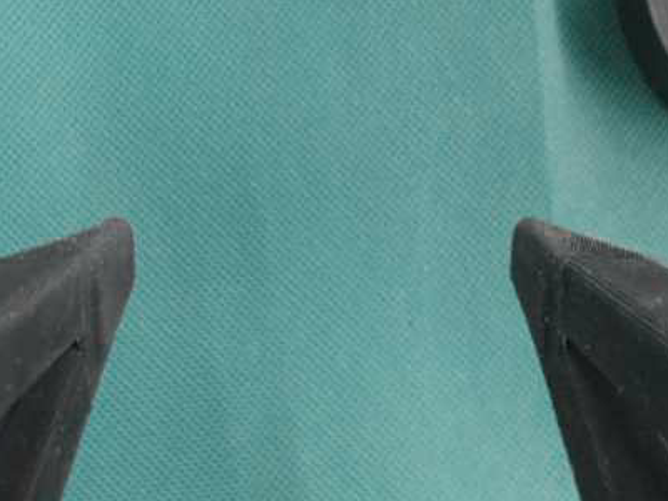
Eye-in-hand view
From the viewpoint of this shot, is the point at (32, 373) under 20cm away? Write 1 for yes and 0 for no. 1
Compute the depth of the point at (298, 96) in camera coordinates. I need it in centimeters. The camera is 21.6cm from the point at (298, 96).
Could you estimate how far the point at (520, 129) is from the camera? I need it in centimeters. Looks like 22.0cm.
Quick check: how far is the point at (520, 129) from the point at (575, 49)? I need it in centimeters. ~2.0cm
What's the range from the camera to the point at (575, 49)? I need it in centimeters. Somewhere near 22.0cm.
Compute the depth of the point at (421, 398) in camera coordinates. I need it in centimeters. 21.9cm, roughly.
